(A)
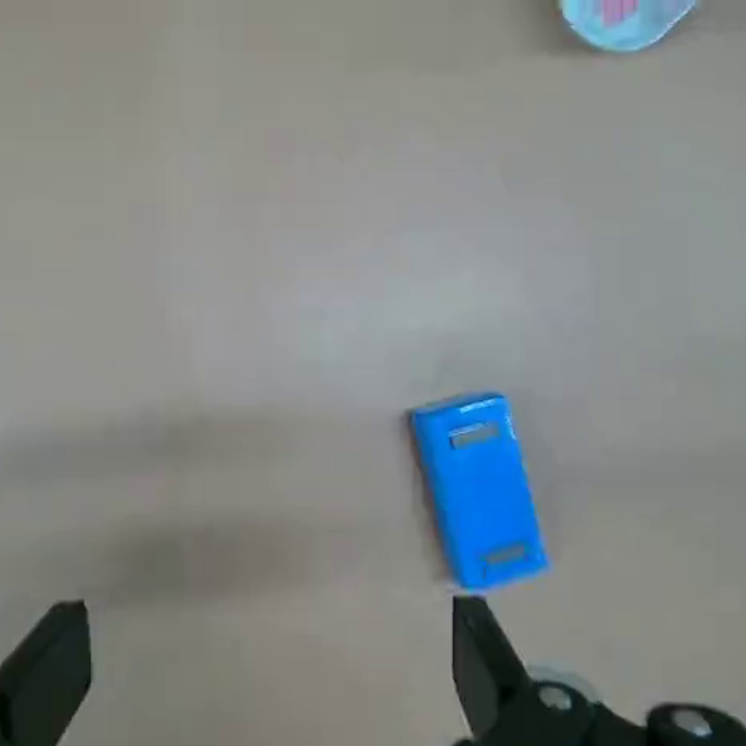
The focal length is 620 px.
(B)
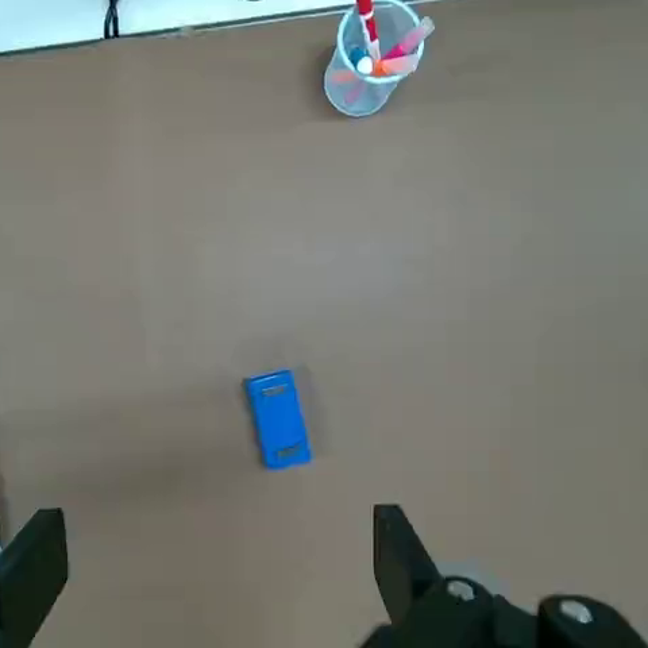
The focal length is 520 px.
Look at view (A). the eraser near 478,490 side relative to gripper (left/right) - right
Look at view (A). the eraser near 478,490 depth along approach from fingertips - 205 mm
